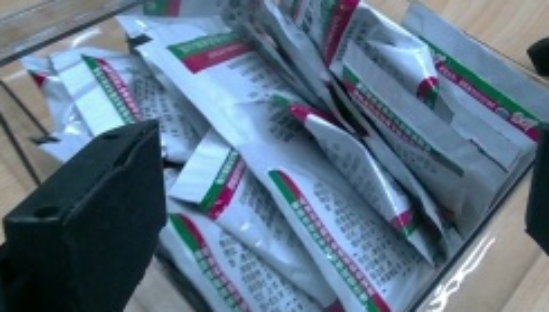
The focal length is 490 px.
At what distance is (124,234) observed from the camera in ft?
0.27

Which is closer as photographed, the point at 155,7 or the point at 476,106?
the point at 476,106

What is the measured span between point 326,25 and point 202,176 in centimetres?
8.2

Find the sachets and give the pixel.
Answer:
(317, 144)

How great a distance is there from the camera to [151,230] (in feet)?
0.31

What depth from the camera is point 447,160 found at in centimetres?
15.1

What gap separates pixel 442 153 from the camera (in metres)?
0.15

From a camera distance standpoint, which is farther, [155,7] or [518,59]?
[518,59]

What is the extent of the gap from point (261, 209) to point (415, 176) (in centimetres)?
5.8

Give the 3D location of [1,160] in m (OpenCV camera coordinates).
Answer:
(-0.144, 0.002, 0.264)

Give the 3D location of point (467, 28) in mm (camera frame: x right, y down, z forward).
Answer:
(145, -96, 352)

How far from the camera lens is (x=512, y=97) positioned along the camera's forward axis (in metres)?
0.17

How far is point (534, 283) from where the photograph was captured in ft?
0.75

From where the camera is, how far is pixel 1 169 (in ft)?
0.86

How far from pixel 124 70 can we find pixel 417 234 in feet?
0.39

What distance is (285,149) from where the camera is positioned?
6.65 inches

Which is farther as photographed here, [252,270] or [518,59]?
[518,59]

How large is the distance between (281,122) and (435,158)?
0.06 metres
